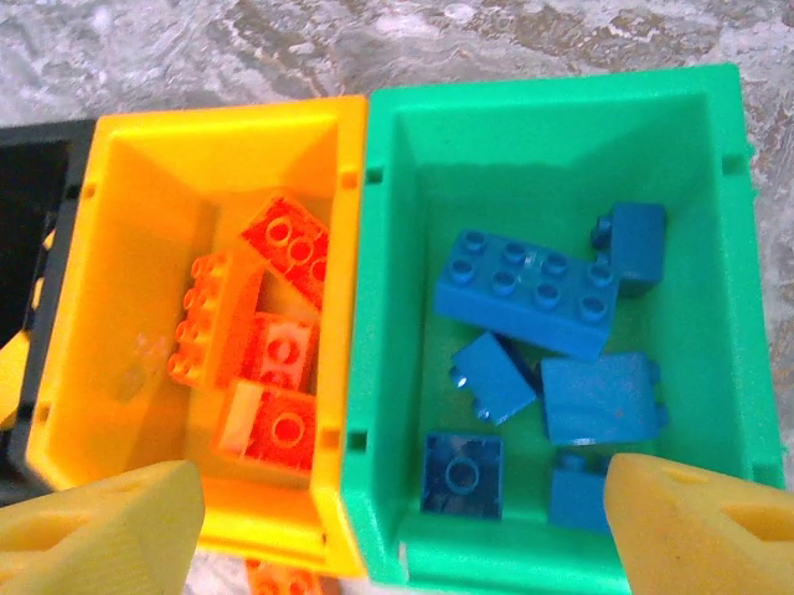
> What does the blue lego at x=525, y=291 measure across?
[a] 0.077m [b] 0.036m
[b]
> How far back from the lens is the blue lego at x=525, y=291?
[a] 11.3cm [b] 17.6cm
[b]
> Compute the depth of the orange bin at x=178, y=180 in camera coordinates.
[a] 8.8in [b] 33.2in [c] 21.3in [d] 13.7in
[a]
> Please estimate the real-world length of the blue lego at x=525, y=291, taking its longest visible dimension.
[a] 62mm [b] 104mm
[a]
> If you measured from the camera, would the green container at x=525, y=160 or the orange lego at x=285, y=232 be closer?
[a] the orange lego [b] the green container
[b]
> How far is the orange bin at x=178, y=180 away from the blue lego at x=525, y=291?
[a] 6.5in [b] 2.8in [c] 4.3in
[a]
